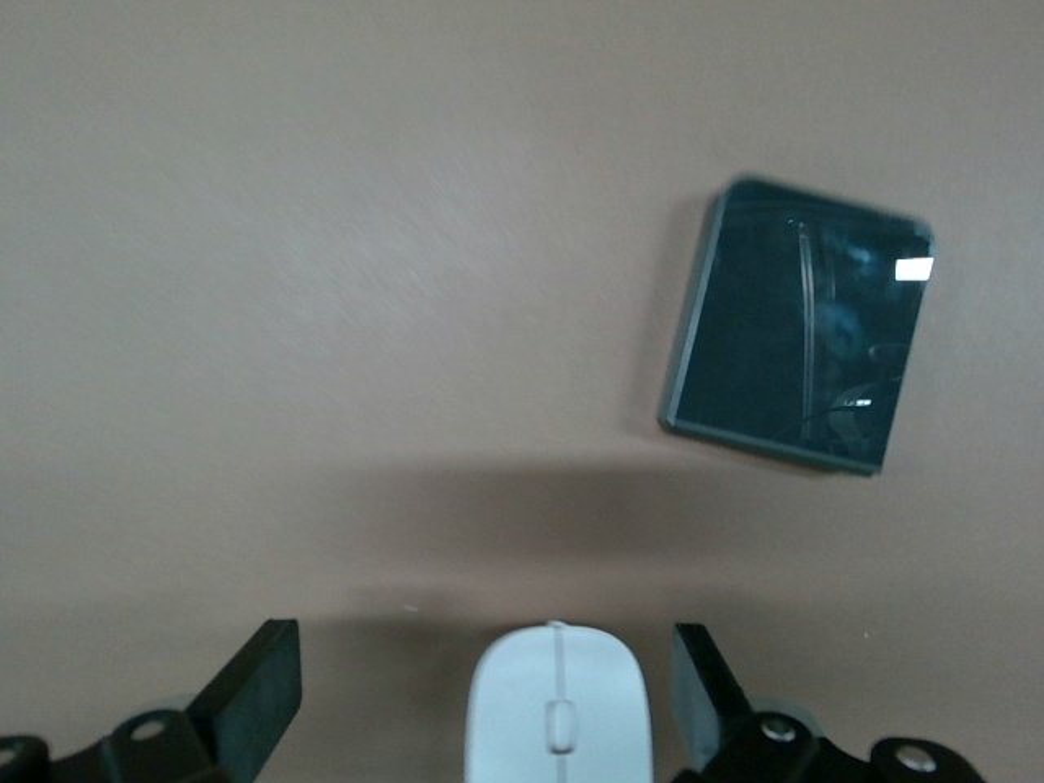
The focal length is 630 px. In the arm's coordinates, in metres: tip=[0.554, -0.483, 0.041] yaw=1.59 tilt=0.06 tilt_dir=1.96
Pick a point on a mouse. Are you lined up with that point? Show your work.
Mouse: pixel (560, 712)
Where the gripper would land: (489, 567)
Gap right in the image ≈ 0.021 m
Gap up in the image ≈ -0.033 m
Image right, in the arm's axes = (cos(yaw), sin(yaw)) = (cos(1.59), sin(1.59)) = (-0.019, 1.000)
Image up, in the arm's axes = (-sin(yaw), cos(yaw)) = (-1.000, -0.019)
Move = gap right * image right + gap up * image up = 0.021 * (-0.019, 1.000) + (-0.033) * (-1.000, -0.019) = (0.033, 0.022) m
Target = tip + move = (0.554, -0.483) + (0.033, 0.022) = (0.587, -0.461) m
Distance to move = sqrt(0.033^2 + 0.022^2) = 0.040 m
Lined up (within 0.02 m)? 0.040 >= 0.02, so no
